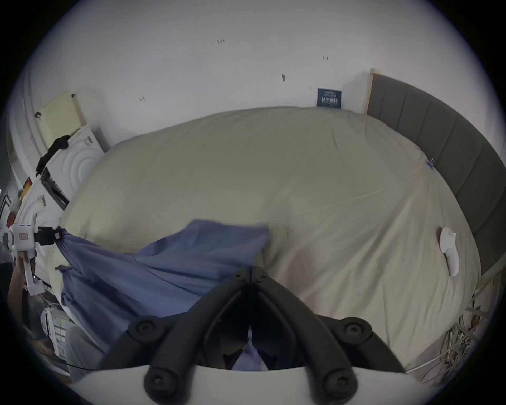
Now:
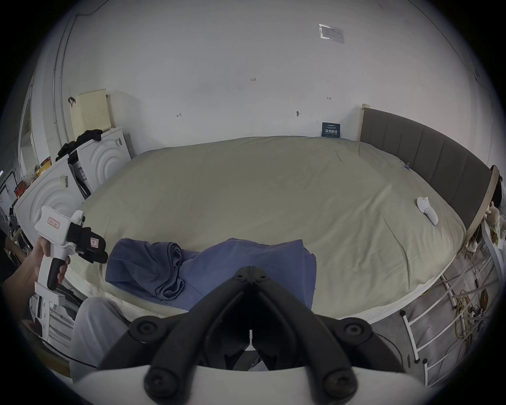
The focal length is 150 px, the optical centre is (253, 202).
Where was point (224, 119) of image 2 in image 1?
[191, 95]
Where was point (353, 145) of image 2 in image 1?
[358, 122]
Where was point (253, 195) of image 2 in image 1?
[176, 231]
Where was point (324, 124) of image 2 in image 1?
[320, 91]
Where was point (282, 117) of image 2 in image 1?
[263, 83]
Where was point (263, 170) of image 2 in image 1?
[208, 176]
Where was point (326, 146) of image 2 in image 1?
[320, 122]
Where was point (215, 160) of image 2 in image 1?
[163, 157]
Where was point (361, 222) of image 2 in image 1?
[338, 303]
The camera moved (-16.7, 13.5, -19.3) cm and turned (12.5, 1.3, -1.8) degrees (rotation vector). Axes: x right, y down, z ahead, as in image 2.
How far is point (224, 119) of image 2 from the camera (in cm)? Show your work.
In image 1: (191, 95)
Lens distortion: too large to triangulate
Estimated depth: about 107.6 cm
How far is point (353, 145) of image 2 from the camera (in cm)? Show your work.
In image 1: (358, 122)
Lens distortion: too large to triangulate
Estimated depth: about 85.2 cm
